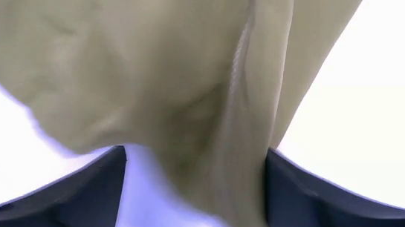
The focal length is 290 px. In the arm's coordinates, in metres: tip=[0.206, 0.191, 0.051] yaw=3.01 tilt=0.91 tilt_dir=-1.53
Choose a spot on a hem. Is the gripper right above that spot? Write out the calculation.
Hem: pixel (228, 173)
Going straight down, the gripper lands at: (205, 145)
Offset right in the picture ≈ 0.017 m
Offset up in the picture ≈ -0.014 m
Picture right, in the arm's axes = (cos(yaw), sin(yaw)) = (cos(3.01), sin(3.01)) = (-0.991, 0.131)
Picture up, in the arm's axes = (-sin(yaw), cos(yaw)) = (-0.131, -0.991)
Move = offset right × picture right + offset up × picture up = 0.017 × (-0.991, 0.131) + (-0.014) × (-0.131, -0.991) = (-0.015, 0.016) m
Target = tip + move = (0.206, 0.191) + (-0.015, 0.016) = (0.191, 0.207) m
Length of the move = √((-0.015)² + 0.016²) = 0.022 m
Lined up (within 0.02 m)? 0.022 ≥ 0.02, so no
